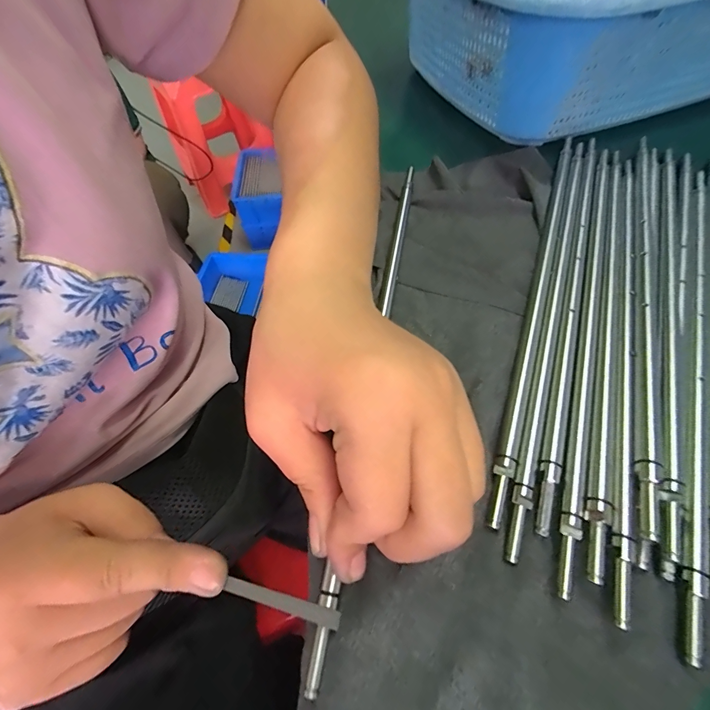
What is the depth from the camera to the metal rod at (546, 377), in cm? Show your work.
Edge pixels: (582, 152), (509, 564)
Actual size across the view ≈ 21.9 cm
Size in the image = √((582 - 509)² + (564 - 152)²) = 418 px
Focal length ≈ 360 px
Depth = focal length × actual size / size in the image = 360 × 21.9 / 418 = 18.9 cm
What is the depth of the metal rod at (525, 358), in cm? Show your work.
Edge pixels: (564, 143), (495, 530)
Actual size across the view ≈ 21.2 cm
Size in the image = √((564 - 495)² + (530 - 143)²) = 393 px
Depth = focal length × actual size / size in the image = 360 × 21.2 / 393 = 19.4 cm
